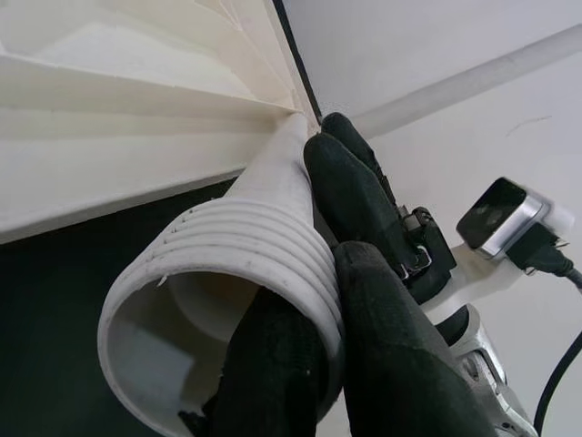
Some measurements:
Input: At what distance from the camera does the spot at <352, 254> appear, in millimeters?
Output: 82
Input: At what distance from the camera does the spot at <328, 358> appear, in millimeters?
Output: 63
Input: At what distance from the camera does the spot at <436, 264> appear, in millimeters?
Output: 201
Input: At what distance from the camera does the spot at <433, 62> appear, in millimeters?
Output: 670
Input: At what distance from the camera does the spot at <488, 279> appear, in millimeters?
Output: 196
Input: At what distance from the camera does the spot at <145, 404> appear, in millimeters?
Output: 77
